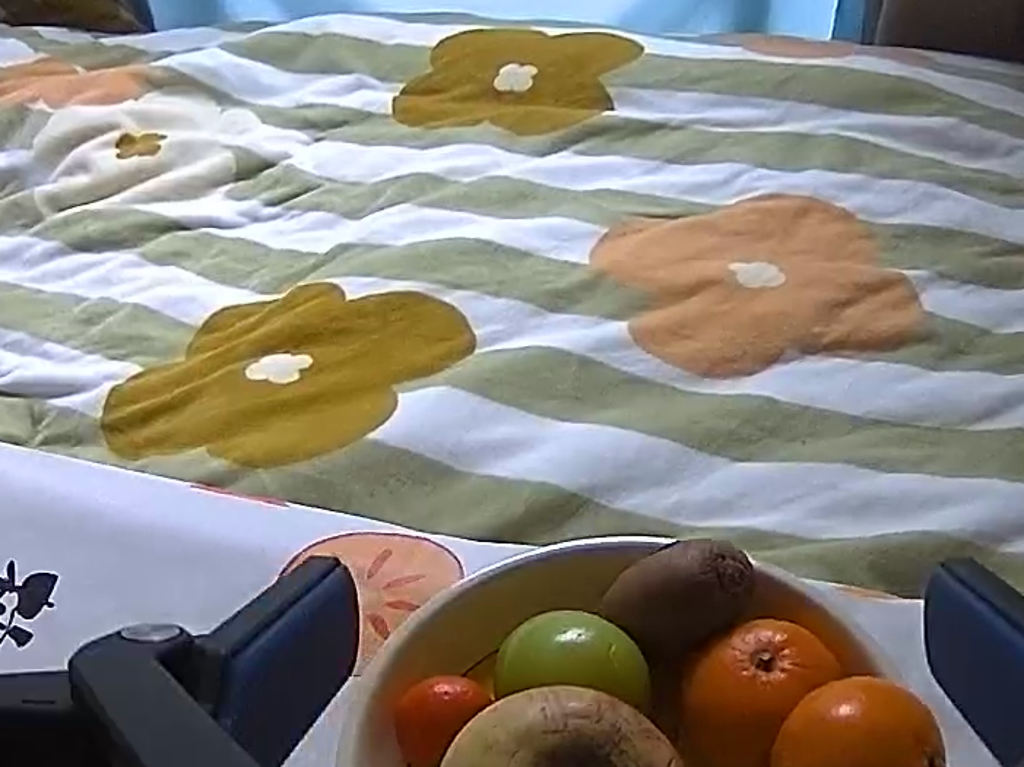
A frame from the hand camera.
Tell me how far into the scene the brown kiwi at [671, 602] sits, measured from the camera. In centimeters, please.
Approximately 38.2 centimeters.
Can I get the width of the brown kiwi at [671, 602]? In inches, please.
Maybe 1.5 inches.
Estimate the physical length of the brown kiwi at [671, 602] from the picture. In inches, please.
2.1 inches end to end.
